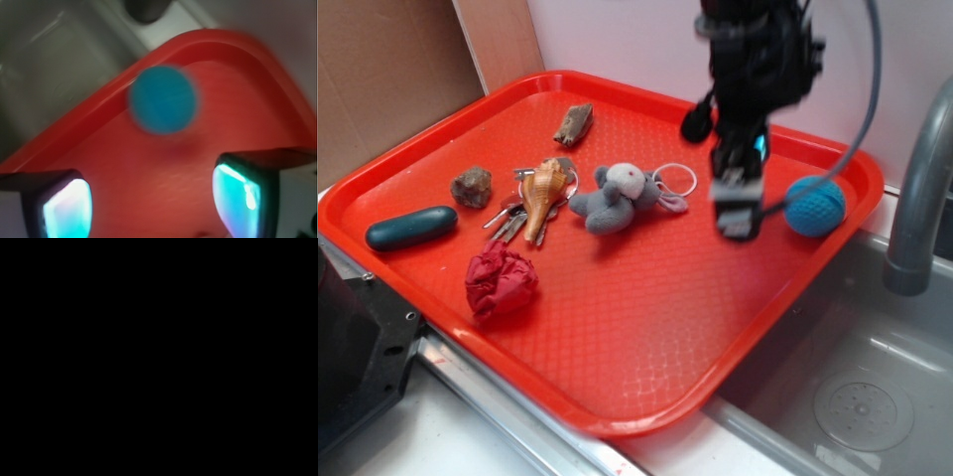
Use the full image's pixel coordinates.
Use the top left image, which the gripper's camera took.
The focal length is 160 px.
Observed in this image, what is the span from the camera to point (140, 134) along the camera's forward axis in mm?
126

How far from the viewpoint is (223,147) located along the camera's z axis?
128 mm

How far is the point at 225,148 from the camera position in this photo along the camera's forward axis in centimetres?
12.8

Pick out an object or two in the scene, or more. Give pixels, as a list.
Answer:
- ball (164,99)
